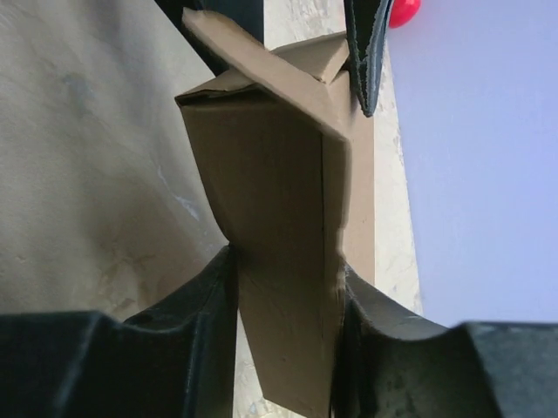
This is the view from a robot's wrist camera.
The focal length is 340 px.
Nearer to camera: the spot at (x=272, y=251), or the spot at (x=482, y=199)? Tell me briefly. Answer: the spot at (x=272, y=251)
depth of the spot at (x=213, y=360)
Tell me briefly. Answer: Somewhere near 8.6 cm.
Is the spot at (x=19, y=71) more remote from the camera than the spot at (x=189, y=361)? Answer: Yes
Tell me if the spot at (x=402, y=128) is nearer to the camera than 40 cm. Answer: No
Give me the depth of the spot at (x=142, y=76). Tell me briefly. Answer: About 20.9 cm.
Quick check: how far is the spot at (x=402, y=128) from the spot at (x=189, y=361)? Tell me briefly. Answer: 71.6 cm
Tell me the distance between the spot at (x=272, y=251) and the spot at (x=142, y=76). Tell me briefly. Answer: Roughly 15.6 cm in a straight line.
